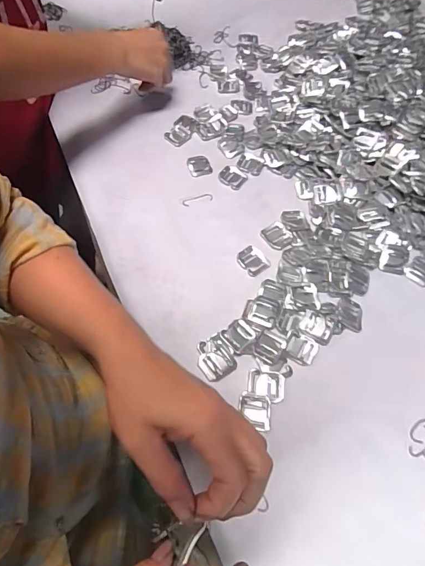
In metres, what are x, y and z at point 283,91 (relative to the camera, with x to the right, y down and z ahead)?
(0.107, -0.310, 0.619)

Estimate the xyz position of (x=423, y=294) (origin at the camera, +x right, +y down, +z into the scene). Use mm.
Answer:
(240, 11, 478)

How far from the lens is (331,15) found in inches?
28.89

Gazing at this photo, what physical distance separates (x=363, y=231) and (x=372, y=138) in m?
0.13

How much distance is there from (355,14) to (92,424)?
86.0 centimetres

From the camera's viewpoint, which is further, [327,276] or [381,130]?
[381,130]

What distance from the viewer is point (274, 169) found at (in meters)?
0.55

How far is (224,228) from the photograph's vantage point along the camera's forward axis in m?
0.49

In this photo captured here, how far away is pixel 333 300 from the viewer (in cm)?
45.5

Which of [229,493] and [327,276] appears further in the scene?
[327,276]

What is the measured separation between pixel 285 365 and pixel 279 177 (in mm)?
272

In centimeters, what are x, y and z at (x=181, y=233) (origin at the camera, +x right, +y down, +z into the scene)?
(-4.5, -6.5, 48.1)

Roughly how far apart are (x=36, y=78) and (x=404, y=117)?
1.512 feet

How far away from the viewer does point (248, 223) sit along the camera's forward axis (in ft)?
1.63

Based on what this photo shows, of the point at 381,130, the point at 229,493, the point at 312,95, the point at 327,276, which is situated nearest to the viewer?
the point at 229,493

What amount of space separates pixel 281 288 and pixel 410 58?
456mm

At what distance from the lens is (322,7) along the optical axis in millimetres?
758

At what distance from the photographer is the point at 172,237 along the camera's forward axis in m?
0.48

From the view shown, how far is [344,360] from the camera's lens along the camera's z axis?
42.7 cm

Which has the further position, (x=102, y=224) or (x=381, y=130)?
(x=381, y=130)

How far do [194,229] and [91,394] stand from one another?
234 millimetres

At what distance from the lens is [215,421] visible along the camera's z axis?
0.23 meters

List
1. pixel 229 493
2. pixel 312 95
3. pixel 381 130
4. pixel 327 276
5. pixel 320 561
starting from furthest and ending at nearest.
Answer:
pixel 312 95 → pixel 381 130 → pixel 327 276 → pixel 320 561 → pixel 229 493
